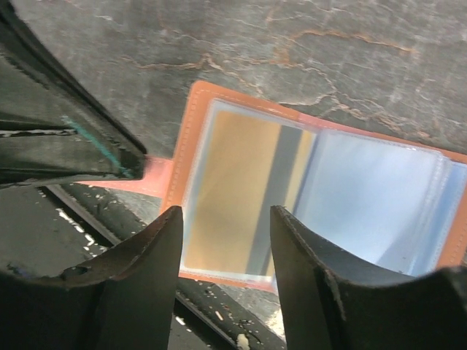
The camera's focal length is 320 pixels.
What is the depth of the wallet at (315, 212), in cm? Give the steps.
Real size ≈ 16.7 cm
Edges: (147, 166), (463, 254)
Apparent size = √((463 − 147)² + (254 − 166)²) = 328 px
Distance from the camera = focal length × real size ÷ apparent size = 320 × 16.7 ÷ 328 = 16.3 cm
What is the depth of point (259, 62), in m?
0.184
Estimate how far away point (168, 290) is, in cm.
11.0
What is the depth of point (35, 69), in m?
0.114
